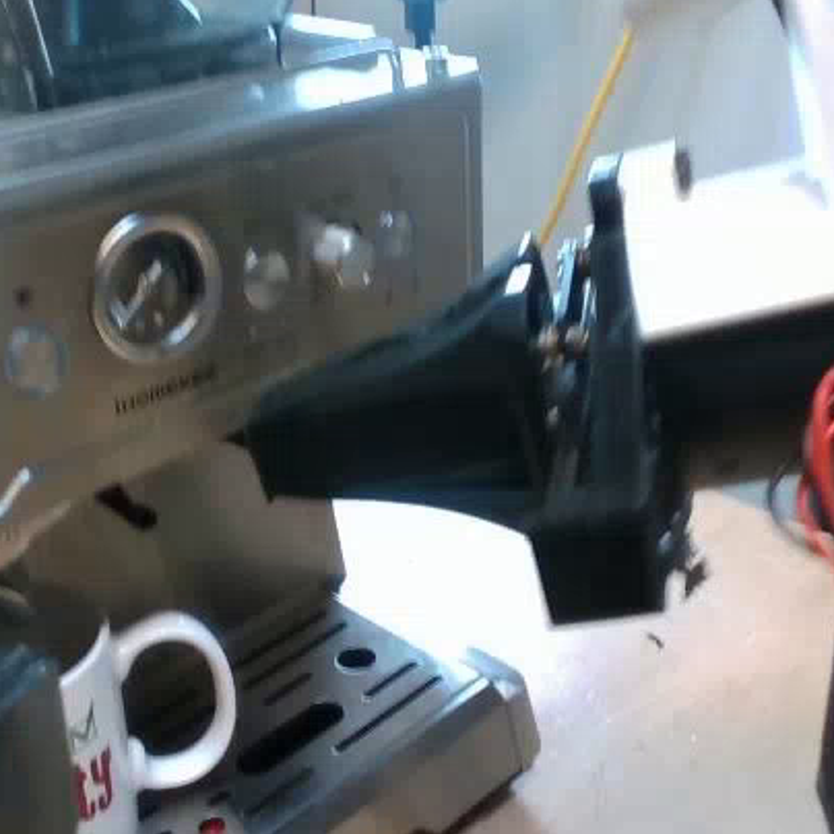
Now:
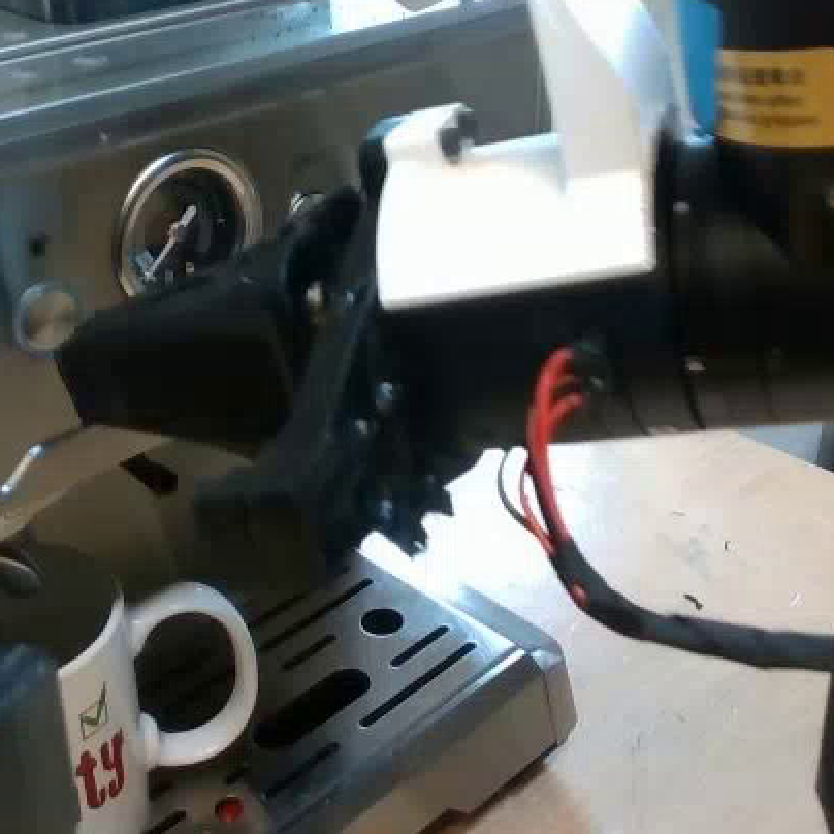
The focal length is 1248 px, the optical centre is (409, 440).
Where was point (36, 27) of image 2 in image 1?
[23, 116]
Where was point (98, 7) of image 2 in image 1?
[78, 99]
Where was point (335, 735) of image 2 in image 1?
[310, 760]
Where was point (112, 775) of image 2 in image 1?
[101, 789]
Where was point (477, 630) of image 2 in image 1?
[445, 664]
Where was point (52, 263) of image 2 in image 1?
[36, 312]
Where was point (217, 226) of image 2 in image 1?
[181, 281]
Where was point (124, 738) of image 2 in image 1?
[112, 756]
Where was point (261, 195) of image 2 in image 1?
[219, 254]
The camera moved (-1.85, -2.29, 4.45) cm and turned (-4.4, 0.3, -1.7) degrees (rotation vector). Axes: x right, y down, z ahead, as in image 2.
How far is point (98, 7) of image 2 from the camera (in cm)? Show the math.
In image 1: (78, 99)
Lens distortion: small
Corrected for the turn = (78, 99) rotated by (4.4, -0.3, 1.7) degrees = (75, -17)
Shift in y = -17 − 7 = -24 px
Pixels from centre = -17 − 440 = -457 px
Depth = (focal length × move down − pixels from centre × move ahead) / shift = (1248 × (-2.29) − (-457) × 4.45) / (-24) = (-2857.92 − (-2033.65)) / (-24) = -824.27 / (-24) = 34.3 cm
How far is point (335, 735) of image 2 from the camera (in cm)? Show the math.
In image 1: (310, 760)
Lens distortion: small
Corrected for the turn = (310, 760) rotated by (4.4, -0.3, 1.7) degrees = (297, 657)
Shift in y = 657 − 735 = -78 px
Pixels from centre = 657 − 440 = 217 px
Depth = (focal length × move down − pixels from centre × move ahead) / shift = (1248 × (-2.29) − 217 × 4.45) / (-78) = (-2857.92 − 965.65) / (-78) = -3823.57 / (-78) = 49.0 cm
